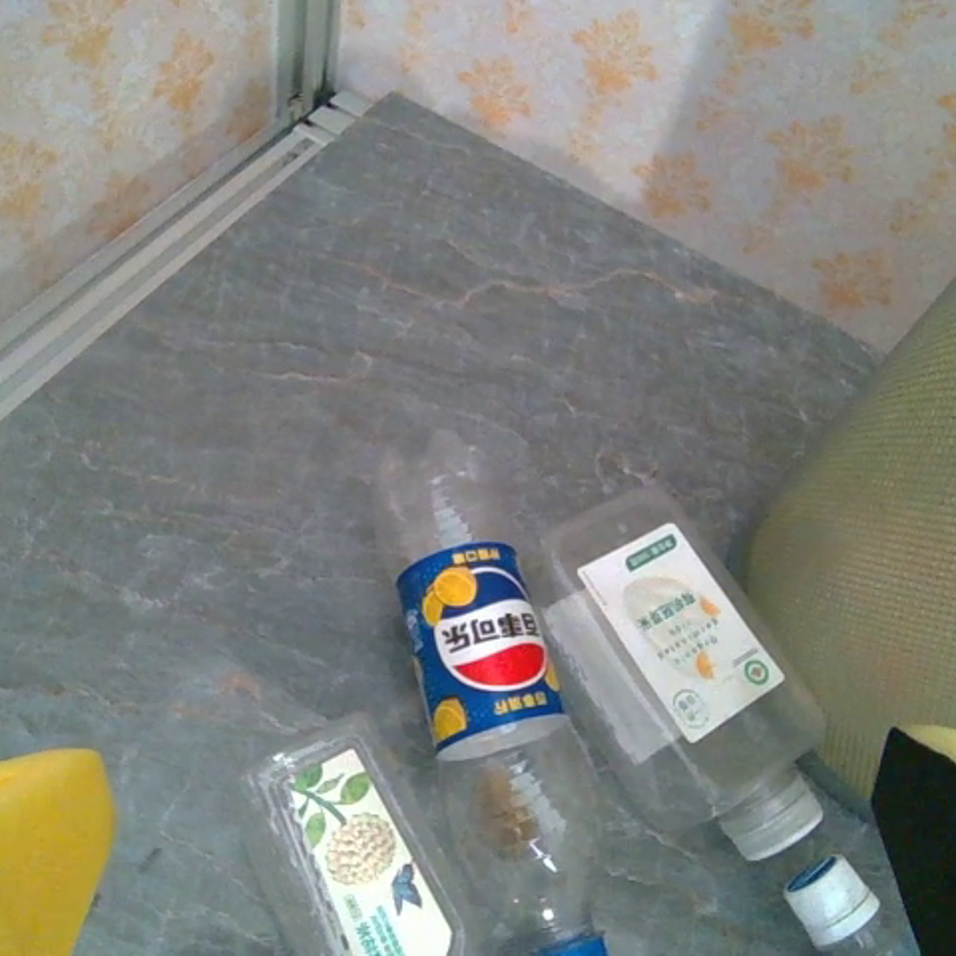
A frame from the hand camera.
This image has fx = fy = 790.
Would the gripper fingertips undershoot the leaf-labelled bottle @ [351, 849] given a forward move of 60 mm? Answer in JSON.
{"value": true}
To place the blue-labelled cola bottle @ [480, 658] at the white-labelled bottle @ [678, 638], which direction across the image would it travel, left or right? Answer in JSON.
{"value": "right"}
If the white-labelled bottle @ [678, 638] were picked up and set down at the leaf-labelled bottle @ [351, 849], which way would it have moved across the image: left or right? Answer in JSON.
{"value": "left"}
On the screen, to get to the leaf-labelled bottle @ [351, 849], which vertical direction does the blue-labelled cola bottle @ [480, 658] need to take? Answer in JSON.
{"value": "down"}
